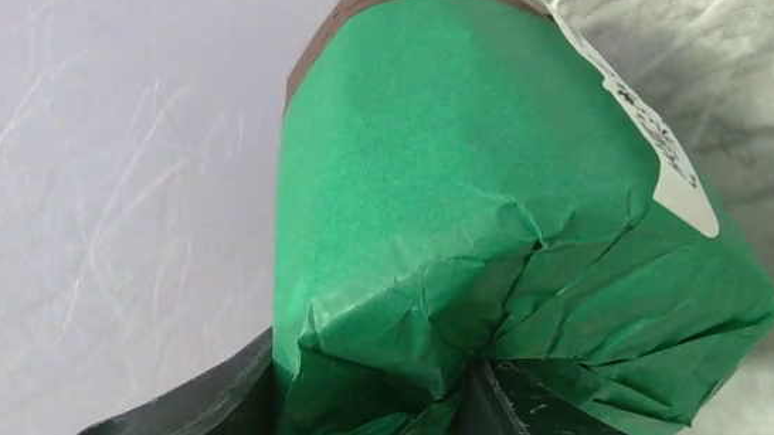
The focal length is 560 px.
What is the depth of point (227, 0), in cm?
24.1
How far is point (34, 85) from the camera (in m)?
0.200
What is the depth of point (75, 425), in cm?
21.3
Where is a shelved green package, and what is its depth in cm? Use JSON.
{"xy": [488, 201], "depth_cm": 9.4}
